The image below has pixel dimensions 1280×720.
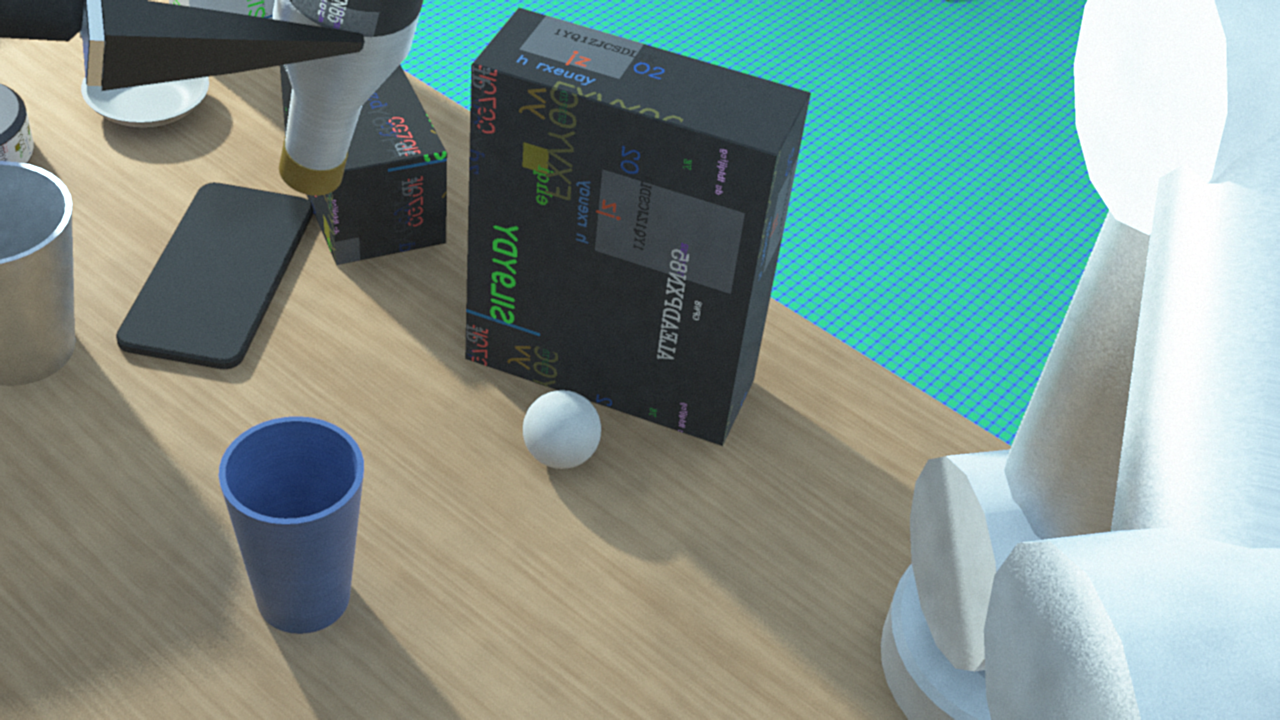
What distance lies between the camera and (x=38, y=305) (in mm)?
869

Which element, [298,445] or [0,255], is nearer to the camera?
[298,445]

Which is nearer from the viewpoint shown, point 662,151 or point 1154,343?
point 1154,343

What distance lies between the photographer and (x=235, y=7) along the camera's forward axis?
3.694ft

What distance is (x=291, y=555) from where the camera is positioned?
752 mm

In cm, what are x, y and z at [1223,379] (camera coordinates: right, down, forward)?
(17.3, 0.6, 48.4)

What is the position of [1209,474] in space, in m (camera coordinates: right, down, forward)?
(0.166, 0.033, 0.473)

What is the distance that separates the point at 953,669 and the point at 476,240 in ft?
1.106

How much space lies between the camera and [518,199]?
2.806ft

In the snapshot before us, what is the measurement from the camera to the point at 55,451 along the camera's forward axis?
87.6cm

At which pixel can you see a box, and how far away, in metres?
(625,220), 0.838 metres

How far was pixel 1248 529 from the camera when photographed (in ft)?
1.515

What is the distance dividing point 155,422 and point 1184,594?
0.616 meters

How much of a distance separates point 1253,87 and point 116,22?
405 mm

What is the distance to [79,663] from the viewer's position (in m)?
0.784

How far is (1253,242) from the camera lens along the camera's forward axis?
1.637ft

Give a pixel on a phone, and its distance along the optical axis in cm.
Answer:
[216, 276], 97.2 cm

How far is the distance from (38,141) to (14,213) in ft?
0.565

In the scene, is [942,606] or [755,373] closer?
[942,606]
